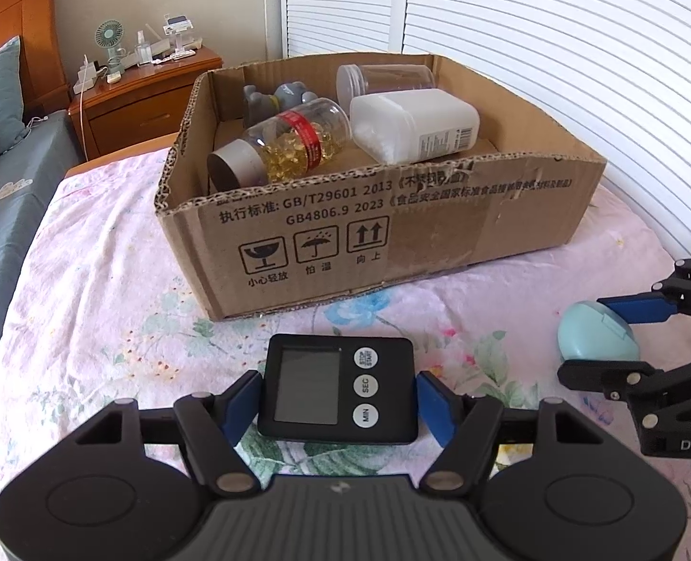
Could you estimate how far the black digital timer at 337,393 is from the camera? (Unit: inches) No need to be exact.
6 inches

how far is it the capsule bottle at 292,143 to the grey toy at 278,100
(Unit: inches) No need to be exact.
4 inches

Quick one: depth of the grey toy at 278,100? (Unit: inches) No need to be exact.
11 inches

camera-to-white bottle at 413,124 minus camera-to-cardboard box at 392,231? (Unit: inches) No need to be exact.
2 inches

With the capsule bottle at 292,143 as zero, what's the depth of the wooden nightstand at 149,103? (Unit: inches) No need to be exact.
24 inches

Of the point at 235,120 and the point at 137,467, which has the smaller depth?
the point at 137,467

Depth reading at the point at 451,296? (Unit: inches) No need to be exact.
8 inches

I want to know how far the black digital timer at 337,393 is from the cardboard box at 392,231. (Unit: inches) No need to be exact.
3 inches

